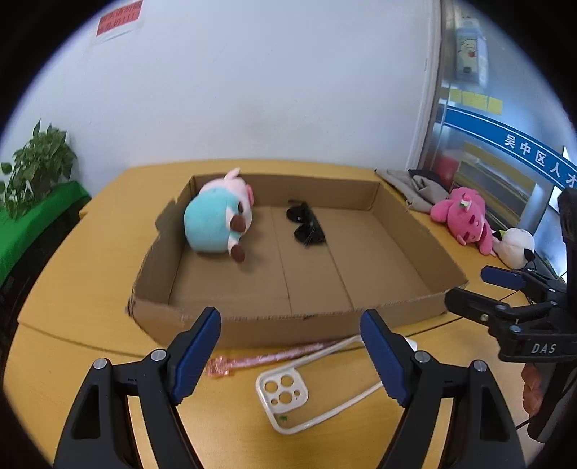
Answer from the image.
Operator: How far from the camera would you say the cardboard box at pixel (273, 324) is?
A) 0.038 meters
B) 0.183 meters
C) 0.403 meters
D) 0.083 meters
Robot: B)
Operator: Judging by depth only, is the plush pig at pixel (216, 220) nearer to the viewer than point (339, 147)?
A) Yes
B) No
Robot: A)
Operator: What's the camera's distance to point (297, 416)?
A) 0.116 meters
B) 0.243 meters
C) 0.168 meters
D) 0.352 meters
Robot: C)
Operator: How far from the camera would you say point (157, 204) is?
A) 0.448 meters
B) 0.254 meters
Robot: A)
